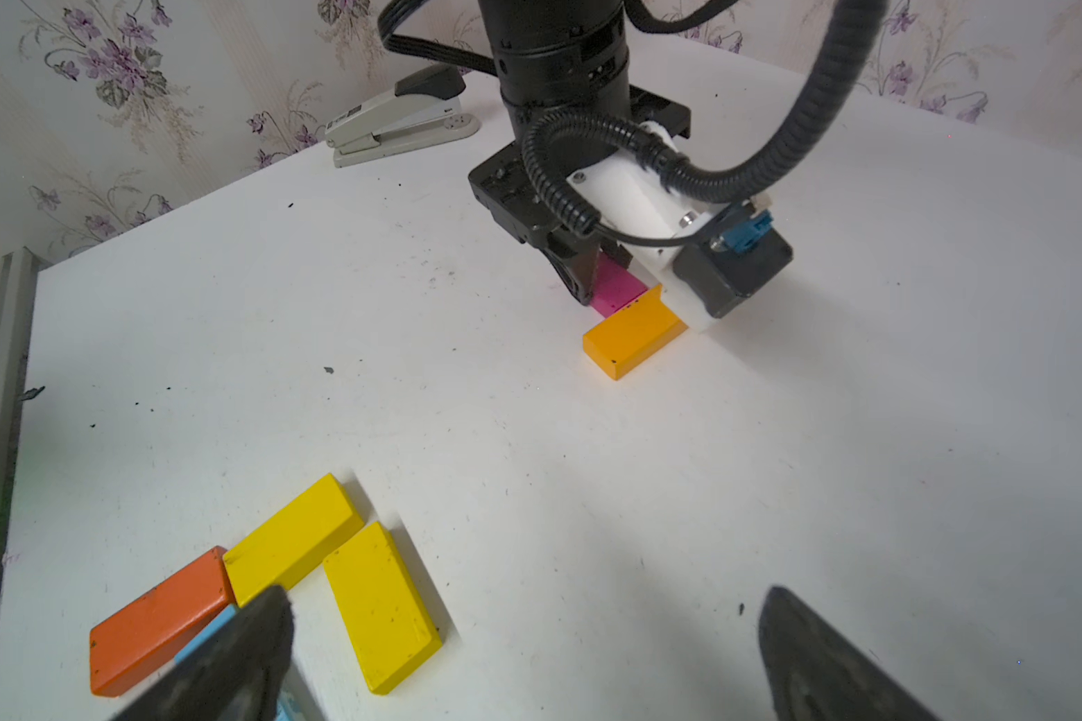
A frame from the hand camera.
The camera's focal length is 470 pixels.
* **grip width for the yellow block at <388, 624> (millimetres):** 33
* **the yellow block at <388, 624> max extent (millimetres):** 60
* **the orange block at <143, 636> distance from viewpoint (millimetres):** 211
